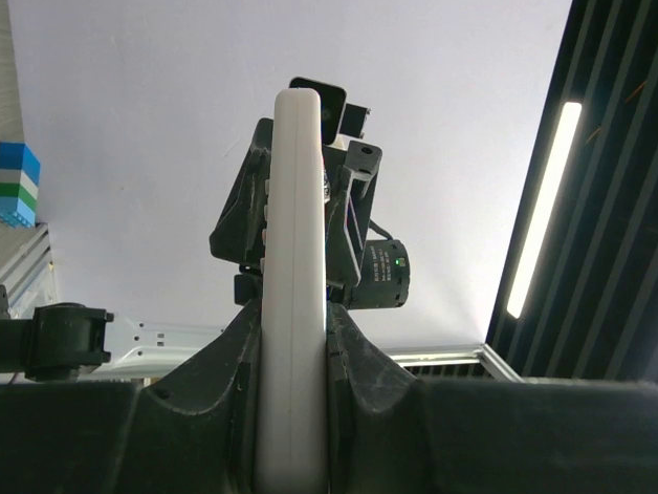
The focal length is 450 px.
Seen from the camera, point 601,330 lies further off than the remote at 295,238 by about 248 cm.
From the lens, point 584,24 is about 272 cm away.
The straight-line distance between the remote at 295,238 and point 418,170 is 79 cm.
The vector from point 601,330 to point 528,330 has a length of 51 cm.
